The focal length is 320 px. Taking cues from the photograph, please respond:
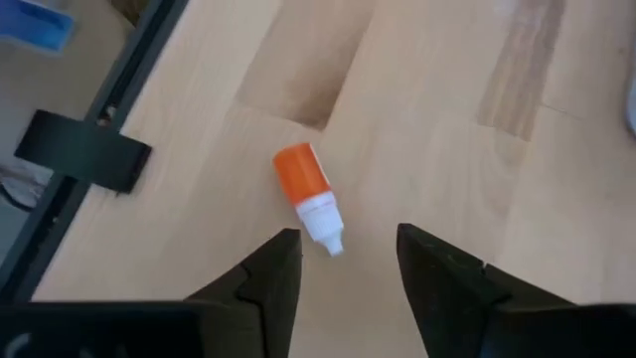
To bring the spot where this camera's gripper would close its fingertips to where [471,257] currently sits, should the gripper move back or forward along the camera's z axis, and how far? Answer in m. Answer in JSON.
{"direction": "back", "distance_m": 0.030}

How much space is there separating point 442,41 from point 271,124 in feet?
0.323

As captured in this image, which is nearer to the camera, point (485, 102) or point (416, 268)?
point (416, 268)

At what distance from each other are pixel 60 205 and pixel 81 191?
0.043 ft

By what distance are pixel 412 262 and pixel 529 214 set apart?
9.2cm

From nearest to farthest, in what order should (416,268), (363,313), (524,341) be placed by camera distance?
1. (524,341)
2. (416,268)
3. (363,313)

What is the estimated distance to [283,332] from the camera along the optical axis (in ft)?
0.255

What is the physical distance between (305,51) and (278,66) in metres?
0.016

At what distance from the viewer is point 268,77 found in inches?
6.44

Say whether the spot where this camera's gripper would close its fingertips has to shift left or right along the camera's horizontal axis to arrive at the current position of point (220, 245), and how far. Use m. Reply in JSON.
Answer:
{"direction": "left", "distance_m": 0.057}

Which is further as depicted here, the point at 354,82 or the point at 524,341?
the point at 354,82

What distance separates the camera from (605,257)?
0.478ft

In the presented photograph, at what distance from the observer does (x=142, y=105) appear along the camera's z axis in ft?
0.533

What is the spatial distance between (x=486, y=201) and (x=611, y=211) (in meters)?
0.058

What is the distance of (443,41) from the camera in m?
0.166

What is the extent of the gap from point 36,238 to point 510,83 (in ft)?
0.801

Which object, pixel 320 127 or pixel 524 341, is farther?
pixel 320 127

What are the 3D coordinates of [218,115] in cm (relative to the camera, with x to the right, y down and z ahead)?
(-5.1, -3.2, 16.1)

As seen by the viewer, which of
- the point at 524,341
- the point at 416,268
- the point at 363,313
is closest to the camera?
the point at 524,341

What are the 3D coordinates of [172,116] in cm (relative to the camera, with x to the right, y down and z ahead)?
(-7.4, -3.2, 16.1)

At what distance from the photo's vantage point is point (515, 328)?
2.05 inches

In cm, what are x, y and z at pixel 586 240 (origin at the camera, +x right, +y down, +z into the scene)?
(12.3, 2.8, 14.7)

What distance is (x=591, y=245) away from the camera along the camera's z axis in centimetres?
14.7

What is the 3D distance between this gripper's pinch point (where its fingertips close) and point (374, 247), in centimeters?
4.3

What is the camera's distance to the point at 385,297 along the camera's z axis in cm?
14.4

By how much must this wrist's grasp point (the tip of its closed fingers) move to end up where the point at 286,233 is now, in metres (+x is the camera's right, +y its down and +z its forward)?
(-0.020, -0.003, -0.013)

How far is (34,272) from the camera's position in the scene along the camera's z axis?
14.9 cm
